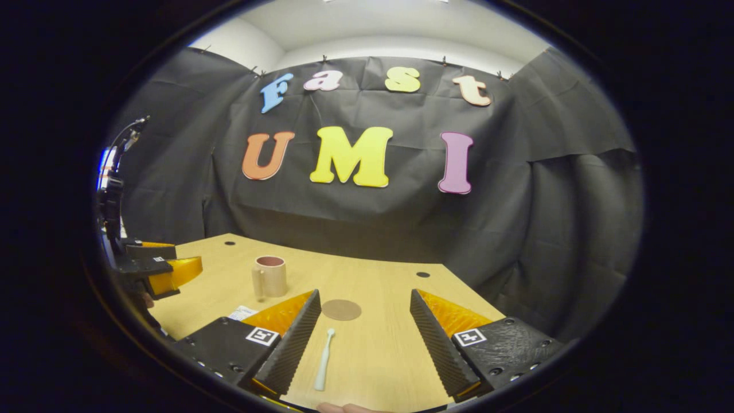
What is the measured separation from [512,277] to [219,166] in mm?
1806

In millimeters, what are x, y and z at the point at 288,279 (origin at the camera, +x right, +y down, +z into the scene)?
(-249, 237, 490)

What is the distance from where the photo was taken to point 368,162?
78.2 cm

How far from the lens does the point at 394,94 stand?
78.0 centimetres

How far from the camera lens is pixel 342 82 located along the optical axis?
807mm

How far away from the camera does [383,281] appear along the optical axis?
0.56 meters

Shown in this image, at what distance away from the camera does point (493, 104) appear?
2.181 ft

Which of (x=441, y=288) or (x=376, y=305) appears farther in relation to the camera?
(x=441, y=288)

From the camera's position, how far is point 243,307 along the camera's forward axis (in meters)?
0.29

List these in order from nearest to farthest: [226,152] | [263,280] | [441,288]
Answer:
[263,280] → [441,288] → [226,152]

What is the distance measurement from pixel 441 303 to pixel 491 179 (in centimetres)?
79.6

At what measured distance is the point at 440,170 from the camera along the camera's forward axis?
0.72 metres

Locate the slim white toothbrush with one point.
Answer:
(324,358)

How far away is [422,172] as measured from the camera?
28.75 inches

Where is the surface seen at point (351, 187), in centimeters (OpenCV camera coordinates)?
(-7.9, -11.6, 79.6)

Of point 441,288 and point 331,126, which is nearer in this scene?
point 441,288

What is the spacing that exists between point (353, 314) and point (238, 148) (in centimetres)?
112.8

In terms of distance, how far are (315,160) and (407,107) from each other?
0.55 metres
